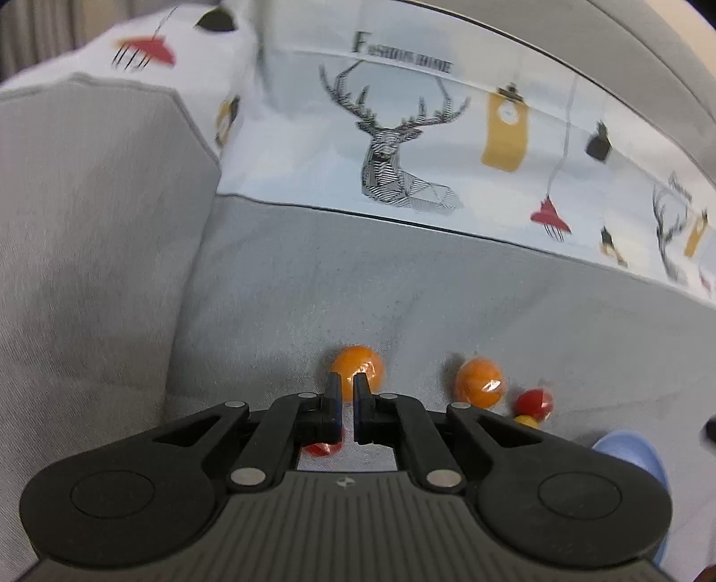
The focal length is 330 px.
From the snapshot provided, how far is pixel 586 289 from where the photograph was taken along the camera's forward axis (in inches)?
13.66

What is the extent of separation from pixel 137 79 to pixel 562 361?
459 millimetres

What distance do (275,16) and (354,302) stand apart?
350mm

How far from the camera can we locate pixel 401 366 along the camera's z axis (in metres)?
0.254

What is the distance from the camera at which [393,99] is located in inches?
14.25

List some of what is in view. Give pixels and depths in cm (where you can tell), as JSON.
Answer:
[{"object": "orange fruit", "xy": [357, 369]}, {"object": "raised grey cushion", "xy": [90, 268], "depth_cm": 13.9}, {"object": "blue plate", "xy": [631, 450]}, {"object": "red fruit", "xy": [534, 402], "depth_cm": 23.6}]

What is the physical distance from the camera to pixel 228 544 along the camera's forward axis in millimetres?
40

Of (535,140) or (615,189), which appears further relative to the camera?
(615,189)

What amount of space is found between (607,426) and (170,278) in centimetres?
42.1

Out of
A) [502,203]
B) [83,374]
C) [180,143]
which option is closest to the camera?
[83,374]

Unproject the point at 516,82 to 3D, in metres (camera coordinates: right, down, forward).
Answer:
(0.225, -0.289, 0.334)

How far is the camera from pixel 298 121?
374mm

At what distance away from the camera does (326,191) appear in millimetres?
353

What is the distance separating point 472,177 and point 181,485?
17.16 inches

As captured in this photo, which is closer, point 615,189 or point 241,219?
point 241,219

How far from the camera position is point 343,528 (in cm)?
4.7

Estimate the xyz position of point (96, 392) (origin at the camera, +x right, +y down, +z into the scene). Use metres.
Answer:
(-0.133, 0.049, 0.133)

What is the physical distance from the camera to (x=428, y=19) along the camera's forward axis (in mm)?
286
